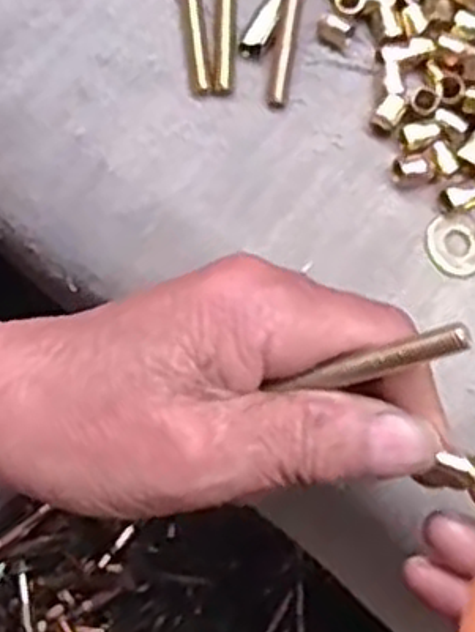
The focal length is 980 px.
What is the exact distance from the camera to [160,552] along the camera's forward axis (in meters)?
0.57

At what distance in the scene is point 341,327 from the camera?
0.25 metres

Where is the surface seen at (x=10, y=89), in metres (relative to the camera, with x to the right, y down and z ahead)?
(-0.078, -0.078, 0.329)

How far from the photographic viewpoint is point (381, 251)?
0.32 m

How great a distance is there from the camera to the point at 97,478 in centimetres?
24.0

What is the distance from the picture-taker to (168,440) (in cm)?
23.5

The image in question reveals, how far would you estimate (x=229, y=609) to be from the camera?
1.880ft

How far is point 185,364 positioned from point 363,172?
116mm

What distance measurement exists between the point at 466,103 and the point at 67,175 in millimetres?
135

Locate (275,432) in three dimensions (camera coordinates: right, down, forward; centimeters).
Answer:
(0.9, 2.8, 24.3)

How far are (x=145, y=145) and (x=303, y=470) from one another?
0.448ft

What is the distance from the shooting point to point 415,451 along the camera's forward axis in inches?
9.91

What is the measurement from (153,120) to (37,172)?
0.143ft

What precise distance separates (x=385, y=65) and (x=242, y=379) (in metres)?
0.14

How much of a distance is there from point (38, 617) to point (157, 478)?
1.293 feet

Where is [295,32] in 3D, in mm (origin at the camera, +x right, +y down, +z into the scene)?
(20, -98, 332)

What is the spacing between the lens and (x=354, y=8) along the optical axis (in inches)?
12.99

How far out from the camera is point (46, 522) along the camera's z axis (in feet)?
1.92
